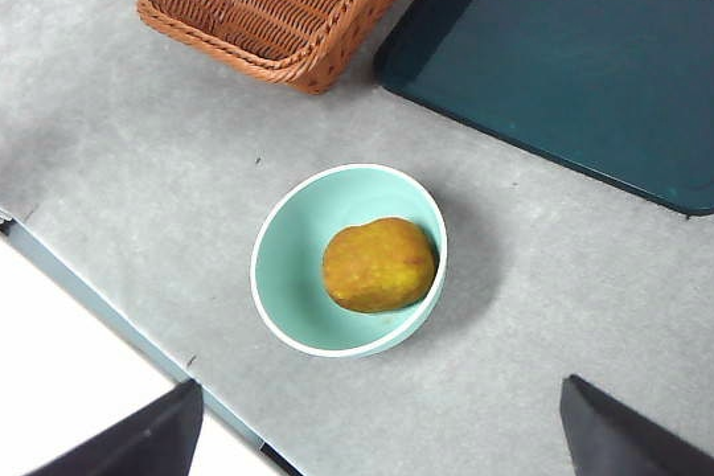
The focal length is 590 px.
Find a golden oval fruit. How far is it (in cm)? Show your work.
Pixel: (380, 265)
Edge pixels: (368, 223), (391, 309)
Span in the image = sqrt((391 - 368)^2 + (309 - 223)^2) = 89 px
Actual span ≈ 5.4 cm
Distance = focal length * actual span / span in the image = 590 * 5.4 / 89 = 35.8 cm
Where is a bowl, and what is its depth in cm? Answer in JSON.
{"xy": [291, 262], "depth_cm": 38.2}
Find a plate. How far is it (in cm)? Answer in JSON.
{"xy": [582, 64], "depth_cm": 40.7}
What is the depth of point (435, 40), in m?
0.452
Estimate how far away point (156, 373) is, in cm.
41.6
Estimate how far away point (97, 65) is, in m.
0.560
